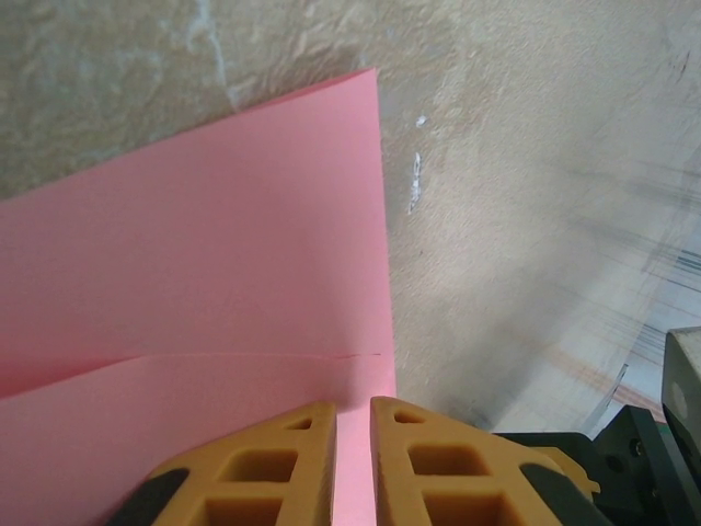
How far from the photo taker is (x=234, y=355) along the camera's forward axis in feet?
0.224

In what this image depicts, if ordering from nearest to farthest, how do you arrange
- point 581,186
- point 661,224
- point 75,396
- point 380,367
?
point 75,396 < point 380,367 < point 581,186 < point 661,224

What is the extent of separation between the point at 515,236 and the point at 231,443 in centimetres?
10.0

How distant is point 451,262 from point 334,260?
0.043 metres

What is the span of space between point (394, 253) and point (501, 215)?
45 millimetres

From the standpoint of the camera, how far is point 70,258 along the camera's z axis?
0.152ft

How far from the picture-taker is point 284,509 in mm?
54

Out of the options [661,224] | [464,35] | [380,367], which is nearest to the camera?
[464,35]

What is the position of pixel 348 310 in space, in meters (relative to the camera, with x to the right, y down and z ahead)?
(0.001, 0.010, 0.086)

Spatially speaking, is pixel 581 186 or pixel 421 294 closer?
pixel 421 294

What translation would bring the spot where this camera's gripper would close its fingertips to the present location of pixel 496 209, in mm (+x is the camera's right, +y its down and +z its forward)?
(40, -48, 21)

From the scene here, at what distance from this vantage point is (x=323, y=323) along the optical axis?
8.1 centimetres

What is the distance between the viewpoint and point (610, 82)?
13.4cm

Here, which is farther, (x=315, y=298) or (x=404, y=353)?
(x=404, y=353)

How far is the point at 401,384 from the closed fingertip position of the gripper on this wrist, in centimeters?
2.8

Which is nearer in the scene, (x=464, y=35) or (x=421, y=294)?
(x=464, y=35)

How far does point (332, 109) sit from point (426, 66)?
0.073 ft

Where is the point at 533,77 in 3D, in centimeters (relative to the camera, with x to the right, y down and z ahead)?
(4.4, -4.3, 10.0)

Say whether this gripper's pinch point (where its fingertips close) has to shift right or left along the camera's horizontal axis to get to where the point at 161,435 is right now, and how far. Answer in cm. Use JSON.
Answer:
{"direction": "left", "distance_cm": 2.8}

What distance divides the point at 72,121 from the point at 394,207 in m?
0.055

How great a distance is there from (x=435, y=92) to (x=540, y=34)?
3.7 cm

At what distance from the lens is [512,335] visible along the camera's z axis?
0.560 feet

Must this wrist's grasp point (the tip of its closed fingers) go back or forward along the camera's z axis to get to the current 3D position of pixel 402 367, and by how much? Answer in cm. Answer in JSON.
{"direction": "forward", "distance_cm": 2.0}

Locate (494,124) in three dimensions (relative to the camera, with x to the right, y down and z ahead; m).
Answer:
(0.034, -0.031, 0.096)

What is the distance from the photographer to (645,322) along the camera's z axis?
589 millimetres

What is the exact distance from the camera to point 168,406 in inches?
2.46

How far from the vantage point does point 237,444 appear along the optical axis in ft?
0.235
